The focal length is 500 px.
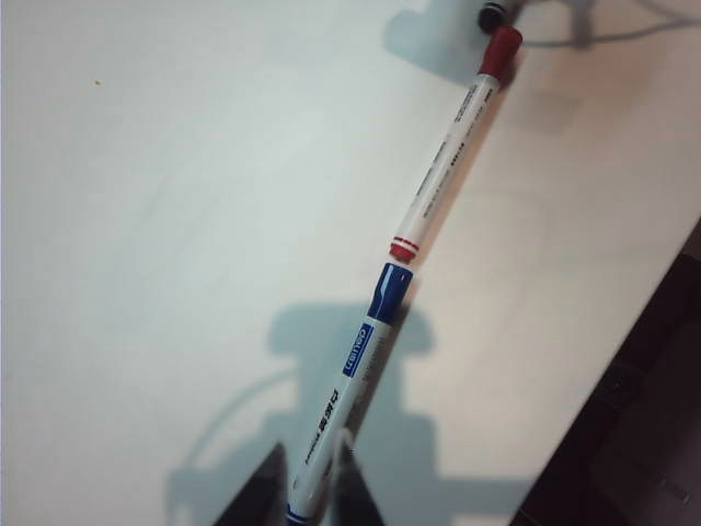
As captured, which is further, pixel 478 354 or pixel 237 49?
pixel 237 49

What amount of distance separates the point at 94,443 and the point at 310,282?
153 mm

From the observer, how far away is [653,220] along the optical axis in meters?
0.26

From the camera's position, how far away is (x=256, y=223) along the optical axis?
0.965ft

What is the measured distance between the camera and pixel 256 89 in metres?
0.31

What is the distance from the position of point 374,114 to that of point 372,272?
95 millimetres

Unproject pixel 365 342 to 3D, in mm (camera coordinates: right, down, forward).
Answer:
(3, 40, 257)

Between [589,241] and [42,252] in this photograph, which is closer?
[589,241]

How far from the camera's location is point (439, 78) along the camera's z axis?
11.59 inches

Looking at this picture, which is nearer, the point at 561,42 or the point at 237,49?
the point at 561,42

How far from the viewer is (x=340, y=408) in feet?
0.83

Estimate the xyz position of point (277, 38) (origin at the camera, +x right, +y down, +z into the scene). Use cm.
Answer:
(-5.2, -14.2, 31.4)

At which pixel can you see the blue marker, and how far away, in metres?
(363, 374), 0.255 metres

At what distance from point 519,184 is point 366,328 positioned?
116mm

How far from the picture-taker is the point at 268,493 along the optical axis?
0.08 metres

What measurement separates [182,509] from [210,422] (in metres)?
0.05

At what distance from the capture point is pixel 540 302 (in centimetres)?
26.3

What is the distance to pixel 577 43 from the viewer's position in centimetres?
28.6
